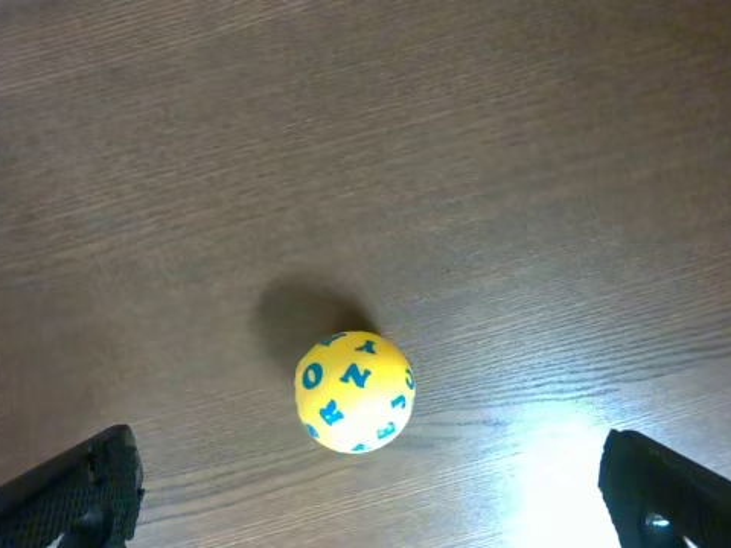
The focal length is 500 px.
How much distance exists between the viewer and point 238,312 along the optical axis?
0.986 feet

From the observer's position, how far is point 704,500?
6.7 cm

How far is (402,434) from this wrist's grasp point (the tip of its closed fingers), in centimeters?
23.2

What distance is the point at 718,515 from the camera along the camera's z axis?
0.211 feet

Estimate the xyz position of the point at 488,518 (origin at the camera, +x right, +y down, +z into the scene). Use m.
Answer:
(0.082, 0.163, 0.327)

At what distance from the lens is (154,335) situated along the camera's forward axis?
0.984ft

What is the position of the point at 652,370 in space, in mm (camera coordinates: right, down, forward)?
(189, 64, 320)

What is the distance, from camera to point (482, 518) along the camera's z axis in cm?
32.7

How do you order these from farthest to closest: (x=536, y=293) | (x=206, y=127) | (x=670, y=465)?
(x=536, y=293) → (x=206, y=127) → (x=670, y=465)

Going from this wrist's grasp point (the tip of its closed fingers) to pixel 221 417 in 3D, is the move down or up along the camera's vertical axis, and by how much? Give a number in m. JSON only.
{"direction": "down", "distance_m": 0.055}

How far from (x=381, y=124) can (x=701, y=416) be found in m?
0.287

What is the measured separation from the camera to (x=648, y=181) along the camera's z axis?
30.3cm

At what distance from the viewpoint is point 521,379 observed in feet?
1.035

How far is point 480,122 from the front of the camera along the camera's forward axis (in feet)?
0.964

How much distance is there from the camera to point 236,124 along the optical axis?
287 mm

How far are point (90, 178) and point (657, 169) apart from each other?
0.341m

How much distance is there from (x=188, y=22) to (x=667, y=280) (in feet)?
1.086

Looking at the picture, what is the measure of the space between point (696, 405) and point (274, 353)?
28.1 centimetres

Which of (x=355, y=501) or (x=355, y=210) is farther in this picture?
(x=355, y=501)

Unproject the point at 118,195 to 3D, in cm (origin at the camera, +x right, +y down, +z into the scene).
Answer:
(-14.3, -4.6, 28.9)

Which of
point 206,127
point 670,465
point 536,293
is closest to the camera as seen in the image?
point 670,465

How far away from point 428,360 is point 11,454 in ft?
0.861

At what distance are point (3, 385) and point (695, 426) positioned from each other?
1.451ft

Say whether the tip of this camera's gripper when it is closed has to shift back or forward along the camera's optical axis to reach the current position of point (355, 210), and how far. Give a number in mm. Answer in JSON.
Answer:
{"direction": "forward", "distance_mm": 202}

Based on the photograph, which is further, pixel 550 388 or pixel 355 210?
pixel 550 388

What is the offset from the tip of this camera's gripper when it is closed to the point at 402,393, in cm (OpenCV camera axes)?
(1.7, 2.7, 16.0)

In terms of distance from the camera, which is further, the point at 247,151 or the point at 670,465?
the point at 247,151
